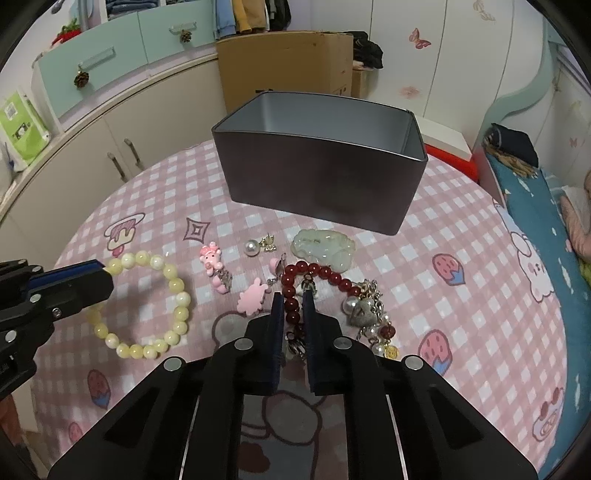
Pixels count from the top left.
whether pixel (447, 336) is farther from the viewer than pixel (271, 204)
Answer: No
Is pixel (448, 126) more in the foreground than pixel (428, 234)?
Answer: No
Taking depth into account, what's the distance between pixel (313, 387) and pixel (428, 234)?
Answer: 15.2 centimeters
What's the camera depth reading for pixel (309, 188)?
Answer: 15.3 centimeters
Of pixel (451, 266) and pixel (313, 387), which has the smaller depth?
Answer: Pixel (313, 387)
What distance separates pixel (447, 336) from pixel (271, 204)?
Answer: 16.1 centimeters
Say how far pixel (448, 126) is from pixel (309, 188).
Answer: 145.2 centimeters
